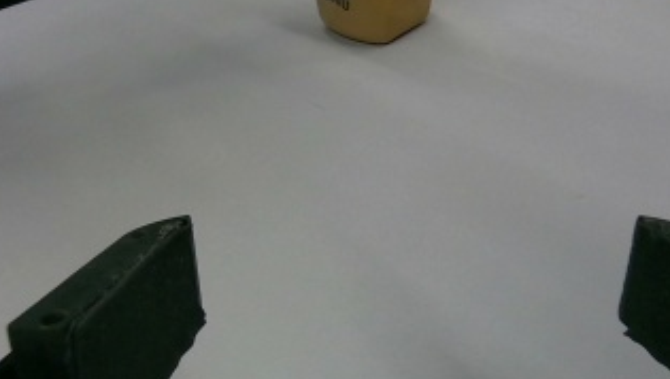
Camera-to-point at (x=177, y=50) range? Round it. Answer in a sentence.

The point at (x=177, y=50) appears at a camera distance of 38 centimetres.

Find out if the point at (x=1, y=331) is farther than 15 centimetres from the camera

Yes

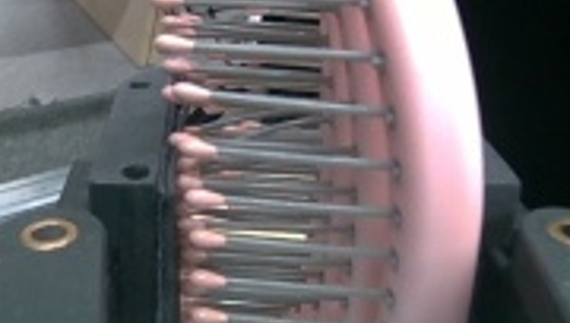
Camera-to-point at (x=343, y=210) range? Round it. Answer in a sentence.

The point at (x=343, y=210) appears at a camera distance of 9 centimetres.

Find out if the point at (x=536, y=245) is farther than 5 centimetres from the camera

Yes

